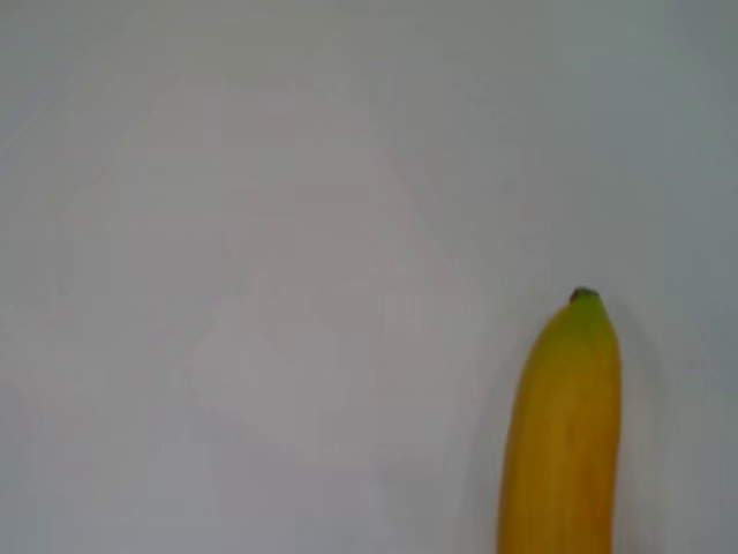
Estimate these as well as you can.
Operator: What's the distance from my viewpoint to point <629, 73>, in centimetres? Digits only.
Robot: 32.0
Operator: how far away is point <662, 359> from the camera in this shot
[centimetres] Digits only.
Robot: 27.1
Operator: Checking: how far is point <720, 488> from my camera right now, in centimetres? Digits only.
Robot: 24.9
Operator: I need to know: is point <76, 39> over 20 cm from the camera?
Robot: yes
